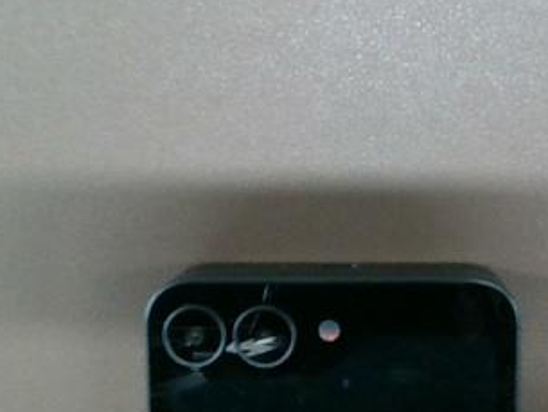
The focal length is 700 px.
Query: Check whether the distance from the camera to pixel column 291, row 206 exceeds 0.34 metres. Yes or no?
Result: No
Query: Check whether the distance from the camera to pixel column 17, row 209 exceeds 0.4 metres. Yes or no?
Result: No
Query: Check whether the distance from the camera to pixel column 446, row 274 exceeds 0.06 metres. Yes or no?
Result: Yes
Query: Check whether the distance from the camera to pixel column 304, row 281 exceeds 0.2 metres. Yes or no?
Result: No
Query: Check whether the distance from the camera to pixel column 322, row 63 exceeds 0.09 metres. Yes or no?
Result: Yes
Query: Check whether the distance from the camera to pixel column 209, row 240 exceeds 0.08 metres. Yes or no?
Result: Yes
